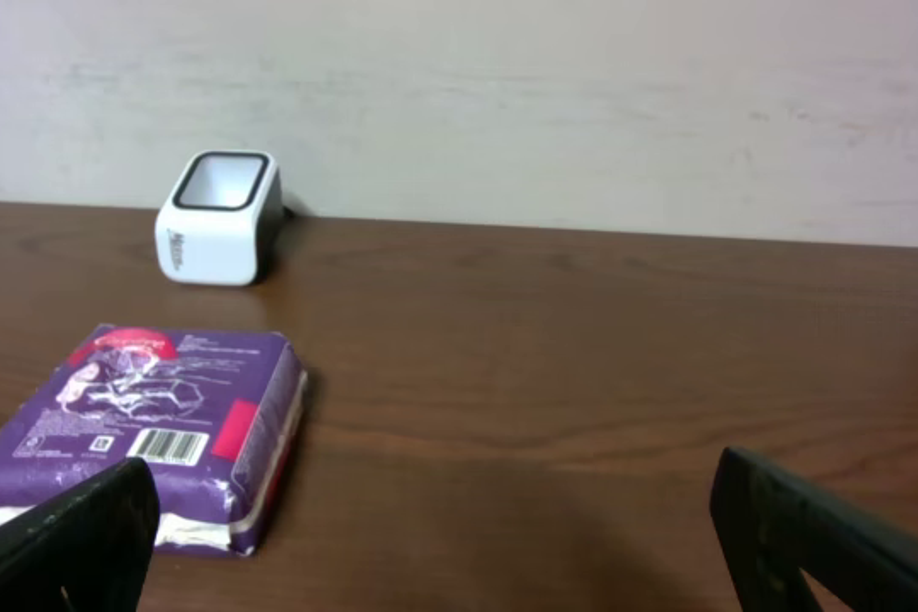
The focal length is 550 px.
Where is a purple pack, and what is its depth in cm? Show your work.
Position in the image: (179, 398)
Endpoints: (6, 426), (287, 446)
Size in pixels = sqrt((287 - 6)**2 + (446 - 426)**2) = 282 px
Physical size ~ 13.0 cm
Distance = focal length * physical size / size in pixels = 550 * 13.0 / 282 = 25.4 cm
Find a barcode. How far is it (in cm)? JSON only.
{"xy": [170, 447], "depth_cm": 24.1}
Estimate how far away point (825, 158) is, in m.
0.52
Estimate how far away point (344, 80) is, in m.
0.53
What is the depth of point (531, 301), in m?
0.46
